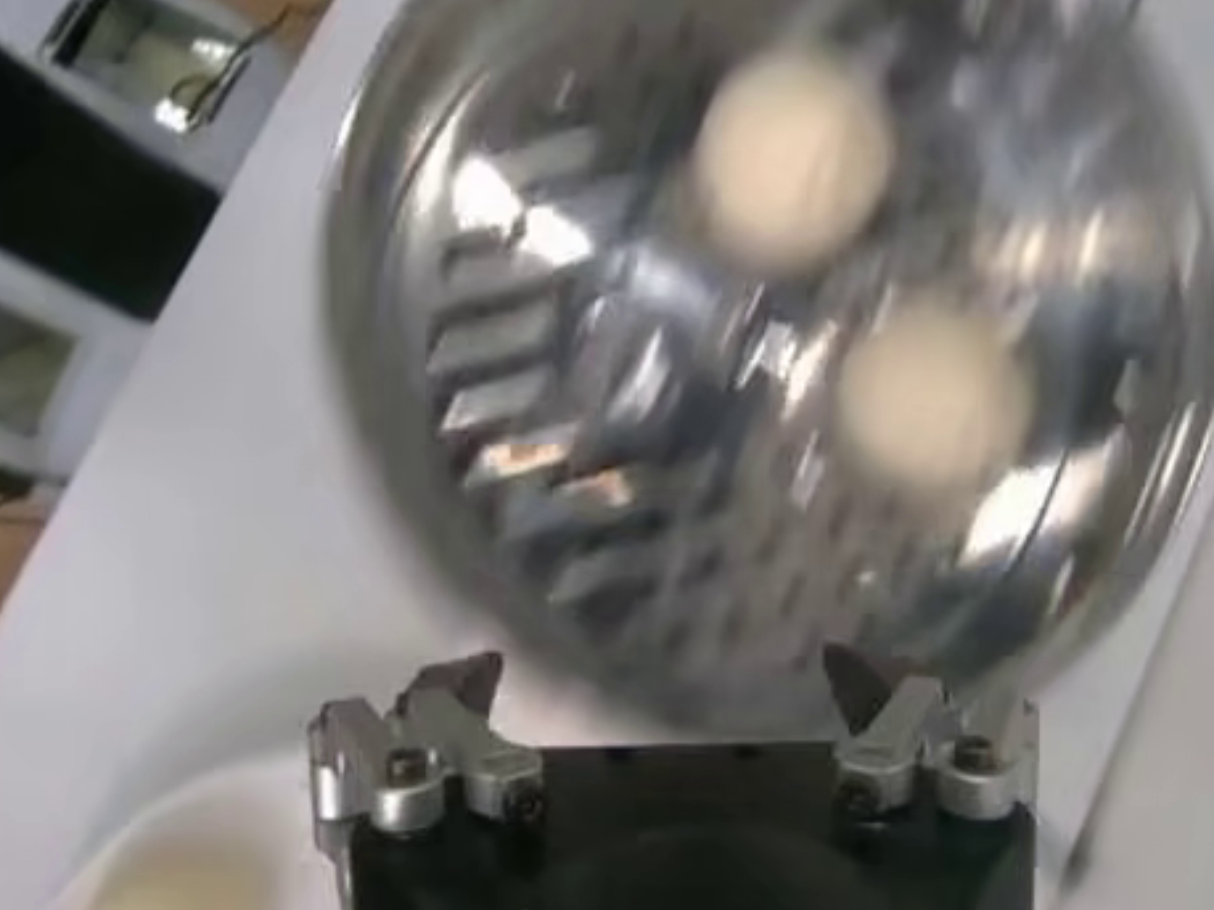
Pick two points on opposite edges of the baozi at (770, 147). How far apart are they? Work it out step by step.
Physical size ≈ 7.3 cm
Endpoints: (706, 111), (877, 206)
Size in pixels = sqrt((877 - 706)^2 + (206 - 111)^2) = 196 px
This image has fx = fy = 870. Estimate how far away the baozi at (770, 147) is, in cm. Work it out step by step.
Distance from the camera = focal length * physical size / size in pixels = 870 * 7.3 / 196 = 32.4 cm
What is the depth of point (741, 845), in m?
0.132
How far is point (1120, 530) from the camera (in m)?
0.283
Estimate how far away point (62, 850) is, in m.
0.445
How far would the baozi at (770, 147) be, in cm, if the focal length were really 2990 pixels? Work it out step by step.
Distance from the camera = focal length * physical size / size in pixels = 2990 * 7.3 / 196 = 111.4 cm
